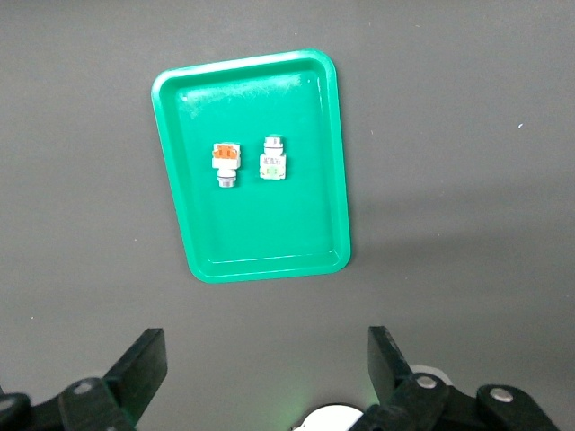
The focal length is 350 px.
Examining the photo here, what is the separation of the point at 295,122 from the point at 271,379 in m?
0.469

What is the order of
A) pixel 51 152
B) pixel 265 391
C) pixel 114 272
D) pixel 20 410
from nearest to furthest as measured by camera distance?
pixel 20 410 → pixel 51 152 → pixel 114 272 → pixel 265 391

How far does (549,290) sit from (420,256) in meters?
0.222

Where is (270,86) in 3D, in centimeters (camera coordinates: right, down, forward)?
(-2.8, -19.4, 50.8)

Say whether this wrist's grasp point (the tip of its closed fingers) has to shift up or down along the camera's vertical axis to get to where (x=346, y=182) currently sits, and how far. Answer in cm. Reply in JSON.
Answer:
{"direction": "up", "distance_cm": 11.9}

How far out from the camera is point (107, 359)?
669mm

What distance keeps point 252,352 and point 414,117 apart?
48.8 centimetres

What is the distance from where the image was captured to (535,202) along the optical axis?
530mm

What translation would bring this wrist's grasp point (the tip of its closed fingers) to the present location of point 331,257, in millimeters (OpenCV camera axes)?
(76, -1, 397)

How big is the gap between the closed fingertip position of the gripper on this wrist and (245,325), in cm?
48.4

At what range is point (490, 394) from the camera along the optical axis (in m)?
0.097

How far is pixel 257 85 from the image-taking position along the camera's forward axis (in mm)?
509

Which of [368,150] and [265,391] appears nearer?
[368,150]

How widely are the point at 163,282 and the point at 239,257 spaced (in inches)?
5.77

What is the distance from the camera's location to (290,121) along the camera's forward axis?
521 millimetres

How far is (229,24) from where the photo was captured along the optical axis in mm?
489

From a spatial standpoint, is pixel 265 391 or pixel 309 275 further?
pixel 265 391

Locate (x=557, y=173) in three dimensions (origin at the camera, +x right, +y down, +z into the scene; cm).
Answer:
(39.9, -6.8, 51.5)

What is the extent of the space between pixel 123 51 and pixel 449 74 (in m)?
0.473

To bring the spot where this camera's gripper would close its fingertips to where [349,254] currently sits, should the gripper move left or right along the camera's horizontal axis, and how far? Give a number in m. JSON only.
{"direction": "right", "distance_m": 0.103}

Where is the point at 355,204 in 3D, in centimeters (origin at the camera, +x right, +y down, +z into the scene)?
(10.3, -2.4, 55.0)

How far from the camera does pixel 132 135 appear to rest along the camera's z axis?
54.2 cm

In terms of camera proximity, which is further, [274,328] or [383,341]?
[274,328]

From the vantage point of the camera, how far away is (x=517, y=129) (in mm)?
502

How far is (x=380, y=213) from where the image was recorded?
1.809 ft

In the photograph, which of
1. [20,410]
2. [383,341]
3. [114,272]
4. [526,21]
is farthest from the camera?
[114,272]

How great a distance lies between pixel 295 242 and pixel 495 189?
0.320m
